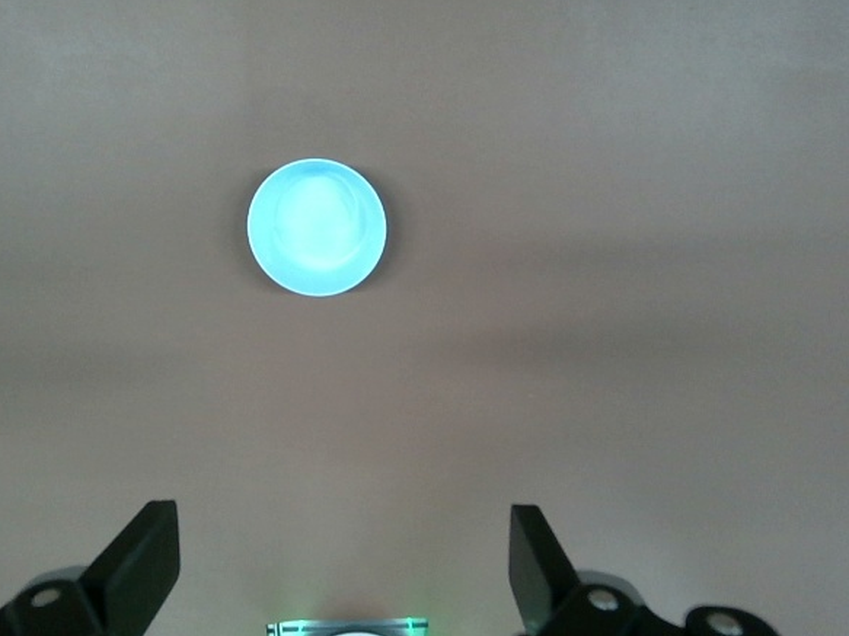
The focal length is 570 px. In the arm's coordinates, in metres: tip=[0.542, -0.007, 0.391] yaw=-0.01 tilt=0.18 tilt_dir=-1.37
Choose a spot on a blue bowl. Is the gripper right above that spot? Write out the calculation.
Blue bowl: pixel (316, 219)
Spot straight below the gripper: (355, 260)
Gap right in the image: about -0.035 m
Gap up in the image: about 0.037 m
Image right, in the arm's axes = (cos(yaw), sin(yaw)) = (cos(-0.01), sin(-0.01)) = (1.000, -0.010)
Image up, in the arm's axes = (-sin(yaw), cos(yaw)) = (0.010, 1.000)
Move = gap right * image right + gap up * image up = -0.035 * (1.000, -0.010) + 0.037 * (0.010, 1.000) = (-0.035, 0.037) m
Goal = tip + move = (0.542, -0.007) + (-0.035, 0.037) = (0.507, 0.030) m
Length of the move = sqrt((-0.035)^2 + 0.037^2) = 0.051 m
Lined up (within 0.02 m)? 0.051 >= 0.02, so no
